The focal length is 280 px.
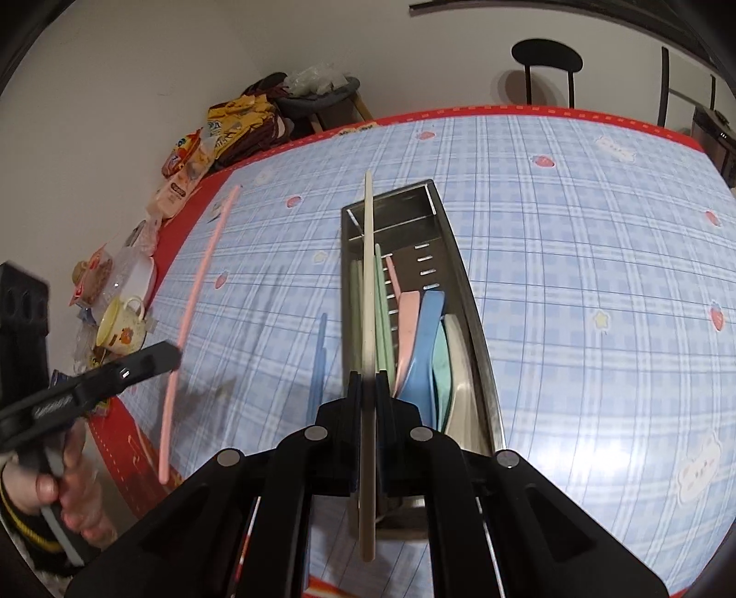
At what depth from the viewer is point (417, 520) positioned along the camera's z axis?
145 mm

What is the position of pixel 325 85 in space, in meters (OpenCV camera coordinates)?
(-0.148, -0.795, 0.786)

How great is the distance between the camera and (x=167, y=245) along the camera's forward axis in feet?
1.90

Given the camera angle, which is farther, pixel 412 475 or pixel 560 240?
pixel 560 240

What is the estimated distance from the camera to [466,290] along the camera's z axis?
7.22 inches

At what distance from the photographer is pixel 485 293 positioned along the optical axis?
0.722 feet

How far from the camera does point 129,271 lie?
1.390 feet

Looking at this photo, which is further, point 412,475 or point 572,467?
point 572,467

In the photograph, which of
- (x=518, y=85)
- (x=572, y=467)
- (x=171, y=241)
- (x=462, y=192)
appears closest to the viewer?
(x=572, y=467)

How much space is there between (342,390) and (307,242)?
19.1 cm

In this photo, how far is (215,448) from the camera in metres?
0.25

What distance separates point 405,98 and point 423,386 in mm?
1225

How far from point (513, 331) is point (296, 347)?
0.20m

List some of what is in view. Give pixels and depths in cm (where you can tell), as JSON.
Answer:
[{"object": "blue plaid cloth", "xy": [574, 276], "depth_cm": 19.2}, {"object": "yellow cup", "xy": [120, 329]}, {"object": "tray", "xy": [466, 294], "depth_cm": 18.2}, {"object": "cream chopstick", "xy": [368, 276]}, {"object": "green chopsticks", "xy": [381, 303]}]

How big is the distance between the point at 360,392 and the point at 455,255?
0.445ft

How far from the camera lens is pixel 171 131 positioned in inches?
26.57

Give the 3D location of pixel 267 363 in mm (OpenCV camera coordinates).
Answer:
(-101, 58, 272)

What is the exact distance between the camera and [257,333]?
0.977ft
